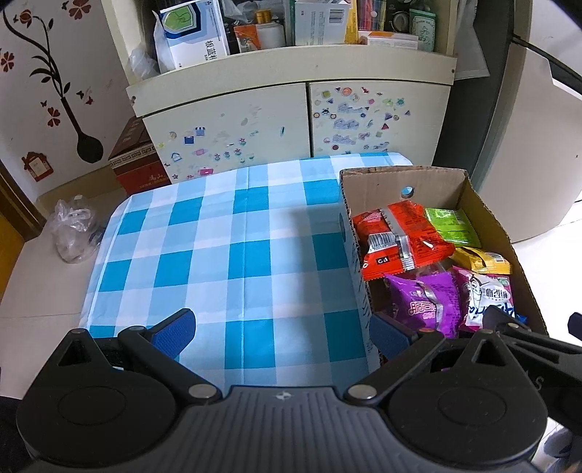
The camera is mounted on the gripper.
Operator: Could you check if point (184, 300) is closer to the camera than 80 centimeters?
Robot: yep
Operator: Could you check if point (309, 275) is closer to the camera than 78 centimeters?
Robot: yep
Operator: Could you check if point (290, 96) is closer to the camera than 27 centimeters?
Robot: nope
